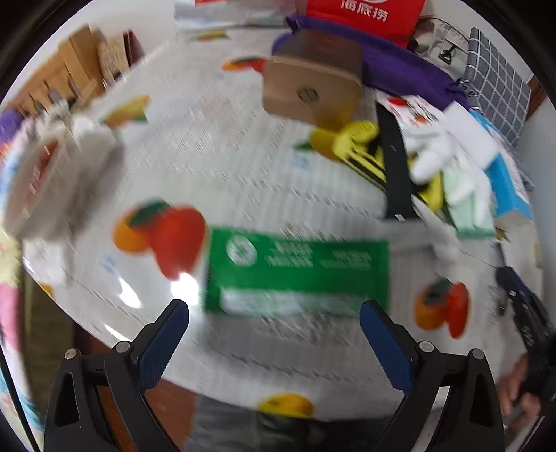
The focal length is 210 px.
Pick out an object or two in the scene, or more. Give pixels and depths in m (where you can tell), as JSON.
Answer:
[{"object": "cup", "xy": [45, 174]}, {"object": "yellow glove", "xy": [354, 139], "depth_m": 0.147}, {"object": "gold-ended box", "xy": [313, 90], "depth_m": 0.140}, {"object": "green packet", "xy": [299, 268], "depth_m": 0.137}]

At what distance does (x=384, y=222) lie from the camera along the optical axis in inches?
5.97

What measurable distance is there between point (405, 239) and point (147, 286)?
0.198 m

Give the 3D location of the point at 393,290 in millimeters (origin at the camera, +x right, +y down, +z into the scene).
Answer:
(88, 36, 138)

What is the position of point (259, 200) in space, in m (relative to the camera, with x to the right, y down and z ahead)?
(-0.011, -0.029, 0.150)

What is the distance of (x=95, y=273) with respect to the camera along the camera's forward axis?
0.417 feet

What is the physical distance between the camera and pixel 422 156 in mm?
129

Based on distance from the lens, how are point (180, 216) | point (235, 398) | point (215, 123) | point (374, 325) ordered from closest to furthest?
point (374, 325), point (235, 398), point (180, 216), point (215, 123)

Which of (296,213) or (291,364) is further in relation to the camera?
(296,213)

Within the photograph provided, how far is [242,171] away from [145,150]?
10.2 centimetres

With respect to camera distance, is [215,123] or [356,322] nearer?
[356,322]

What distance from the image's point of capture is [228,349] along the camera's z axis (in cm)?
12.2

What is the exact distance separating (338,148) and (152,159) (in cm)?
15.8

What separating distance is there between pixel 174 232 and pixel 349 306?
13.1 cm

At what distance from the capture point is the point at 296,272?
0.136m

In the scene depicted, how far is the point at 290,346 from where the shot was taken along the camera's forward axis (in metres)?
0.124

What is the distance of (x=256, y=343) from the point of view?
124mm

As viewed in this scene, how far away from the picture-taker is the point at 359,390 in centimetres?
11.5
